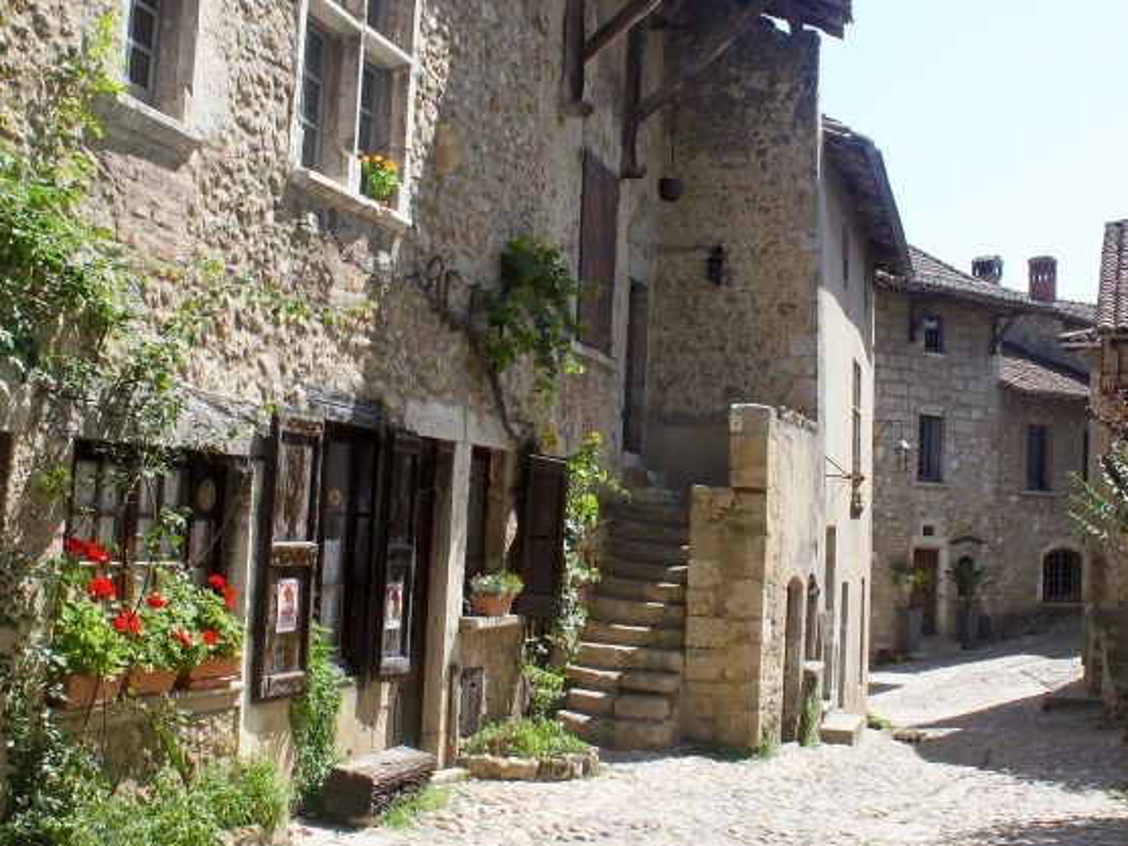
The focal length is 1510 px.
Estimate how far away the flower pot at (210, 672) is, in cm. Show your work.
Edge pixels: (181, 676), (241, 672)
True size: about 24.9 cm
Size in the image = sqrt((241 - 181)^2 + (676 - 672)^2) = 60 px
Depth = focal length * true size / size in the image = 1510 * 24.9 / 60 = 626.6 cm
